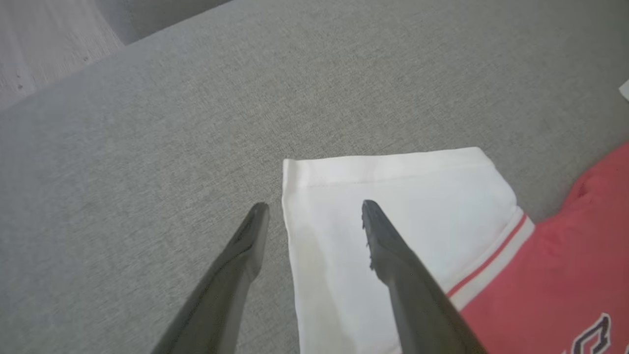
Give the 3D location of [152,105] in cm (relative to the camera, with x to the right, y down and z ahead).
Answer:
(-10.8, -5.5, 15.7)

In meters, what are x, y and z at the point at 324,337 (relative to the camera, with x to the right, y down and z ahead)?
(0.005, 0.082, 0.131)

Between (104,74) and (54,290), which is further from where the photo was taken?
(104,74)

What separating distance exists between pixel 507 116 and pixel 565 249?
95mm

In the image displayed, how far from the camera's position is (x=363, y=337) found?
13.3cm

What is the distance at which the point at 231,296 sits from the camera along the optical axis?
6.7 cm

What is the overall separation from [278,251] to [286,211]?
2.4cm

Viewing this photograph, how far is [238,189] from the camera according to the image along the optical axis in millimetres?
144

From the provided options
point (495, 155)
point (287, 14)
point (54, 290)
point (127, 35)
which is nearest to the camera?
point (54, 290)

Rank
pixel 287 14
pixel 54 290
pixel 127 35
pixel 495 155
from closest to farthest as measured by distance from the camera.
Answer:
pixel 54 290
pixel 495 155
pixel 287 14
pixel 127 35

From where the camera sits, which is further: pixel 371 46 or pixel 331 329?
pixel 371 46

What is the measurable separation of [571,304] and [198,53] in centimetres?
30.0

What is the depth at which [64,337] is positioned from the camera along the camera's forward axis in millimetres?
122

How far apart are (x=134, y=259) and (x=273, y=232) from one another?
7.9cm

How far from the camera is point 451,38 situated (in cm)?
18.1

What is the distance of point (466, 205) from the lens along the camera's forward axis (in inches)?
5.79

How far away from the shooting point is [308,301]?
134 mm

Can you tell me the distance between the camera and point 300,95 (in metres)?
0.161

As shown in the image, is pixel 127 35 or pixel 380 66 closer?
pixel 380 66

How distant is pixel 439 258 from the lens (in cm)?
14.2

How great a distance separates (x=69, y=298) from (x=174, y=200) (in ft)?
0.255

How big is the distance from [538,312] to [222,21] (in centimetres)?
29.6

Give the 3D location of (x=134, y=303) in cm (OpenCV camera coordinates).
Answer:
(-9.8, 6.3, 12.7)
